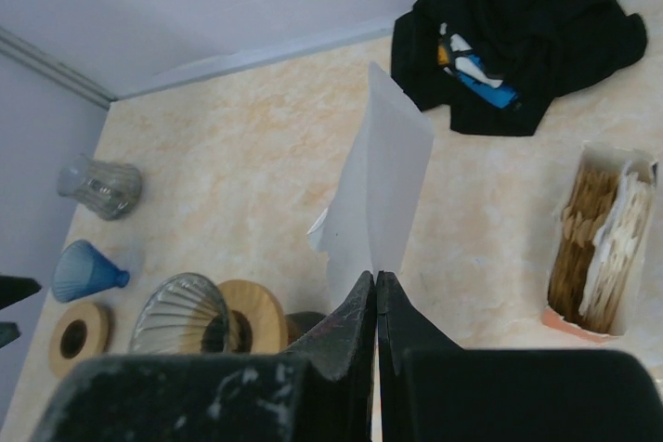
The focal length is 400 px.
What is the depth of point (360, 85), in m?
0.594
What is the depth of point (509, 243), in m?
0.439
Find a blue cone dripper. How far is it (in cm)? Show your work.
Position in the image: (87, 274)
Opposite edges: (79, 239), (93, 292)
Apparent size = √((93 - 79)² + (292 - 239)²) = 55 px
Physical size ≈ 8.5 cm
Depth = focal length × physical size / apparent size = 400 × 8.5 / 55 = 61.8 cm
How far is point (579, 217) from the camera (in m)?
0.305
